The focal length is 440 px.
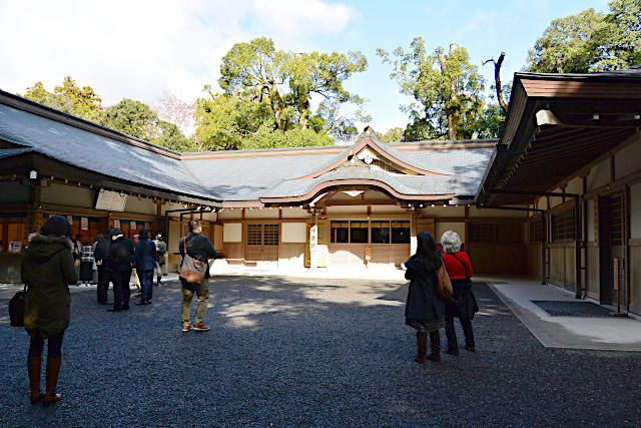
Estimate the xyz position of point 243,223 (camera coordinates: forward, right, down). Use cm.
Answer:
(1934, -335, 39)

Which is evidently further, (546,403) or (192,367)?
(192,367)

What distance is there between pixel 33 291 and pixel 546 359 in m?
4.99

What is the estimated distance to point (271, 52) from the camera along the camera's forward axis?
3453 cm

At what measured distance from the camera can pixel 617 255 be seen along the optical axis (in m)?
8.19

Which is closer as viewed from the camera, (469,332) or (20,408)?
(20,408)

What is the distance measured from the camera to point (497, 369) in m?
4.45

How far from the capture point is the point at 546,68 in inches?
1096

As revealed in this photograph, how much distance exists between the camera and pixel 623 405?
3469mm

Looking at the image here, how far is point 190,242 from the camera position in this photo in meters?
6.06

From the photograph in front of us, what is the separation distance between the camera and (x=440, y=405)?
137 inches

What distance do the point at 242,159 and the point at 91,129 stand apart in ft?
24.1

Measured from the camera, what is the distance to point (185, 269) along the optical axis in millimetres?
6008

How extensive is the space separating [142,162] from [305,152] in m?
7.60

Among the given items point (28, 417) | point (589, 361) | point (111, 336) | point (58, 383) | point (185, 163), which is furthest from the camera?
point (185, 163)

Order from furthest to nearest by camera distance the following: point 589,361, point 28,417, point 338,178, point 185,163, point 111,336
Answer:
point 185,163 > point 338,178 > point 111,336 > point 589,361 > point 28,417

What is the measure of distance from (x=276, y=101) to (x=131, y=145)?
17.2m

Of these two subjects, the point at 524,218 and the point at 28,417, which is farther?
the point at 524,218

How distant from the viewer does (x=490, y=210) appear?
1672cm

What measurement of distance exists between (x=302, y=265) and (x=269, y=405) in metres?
15.2

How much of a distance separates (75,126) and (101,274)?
33.4ft

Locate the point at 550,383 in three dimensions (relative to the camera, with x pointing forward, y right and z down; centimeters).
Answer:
(400, 208, 153)

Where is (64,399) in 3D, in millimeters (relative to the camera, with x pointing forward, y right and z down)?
(3582, -2074, 1501)
